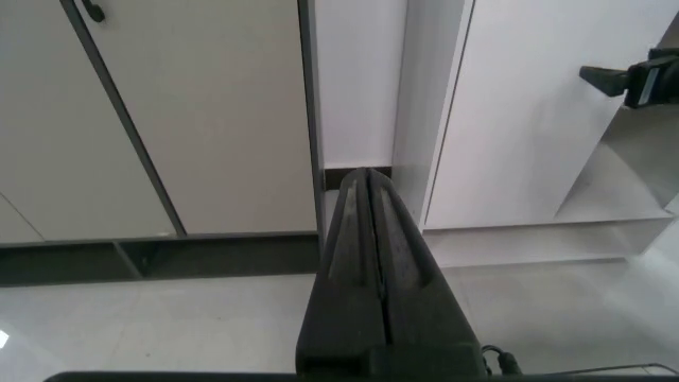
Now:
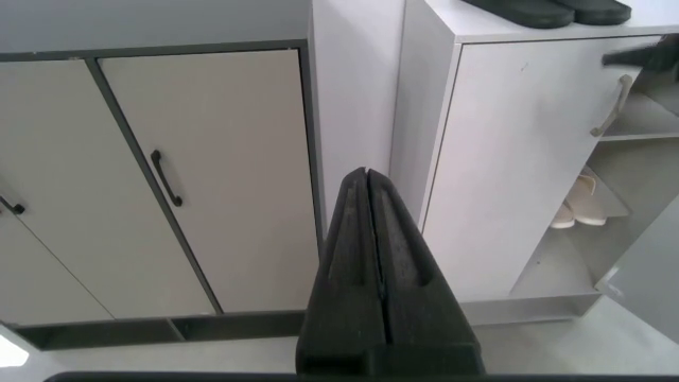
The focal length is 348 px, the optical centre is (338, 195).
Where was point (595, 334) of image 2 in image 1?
[661, 276]
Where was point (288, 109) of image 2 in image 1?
out of view
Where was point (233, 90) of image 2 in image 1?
out of view
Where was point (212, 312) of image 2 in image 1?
[172, 233]
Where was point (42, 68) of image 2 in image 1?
out of view
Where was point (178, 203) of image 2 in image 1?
[102, 14]
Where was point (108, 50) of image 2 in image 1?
out of view
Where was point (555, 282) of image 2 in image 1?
[613, 203]
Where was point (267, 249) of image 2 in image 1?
[239, 117]
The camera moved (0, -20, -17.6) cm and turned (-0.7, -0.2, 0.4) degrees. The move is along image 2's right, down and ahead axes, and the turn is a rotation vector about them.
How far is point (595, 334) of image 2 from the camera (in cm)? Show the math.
In image 1: (661, 276)
Lens distortion: small
Corrected for the turn = (661, 276) rotated by (0.7, 0.2, -0.4) degrees = (663, 270)
Shift in x = 663 - 595 = 68 px
Pixels from centre = 663 - 338 = 325 px
Depth = (focal length * move right - pixels from centre * move ahead) / shift = (348 * 0 - 325 * (-17.6)) / 68 = (0 - (-5720)) / 68 = 5720 / 68 = 84.1 cm
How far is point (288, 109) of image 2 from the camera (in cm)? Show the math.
In image 1: out of view, so can't triangulate
Estimated depth: about 43.3 cm
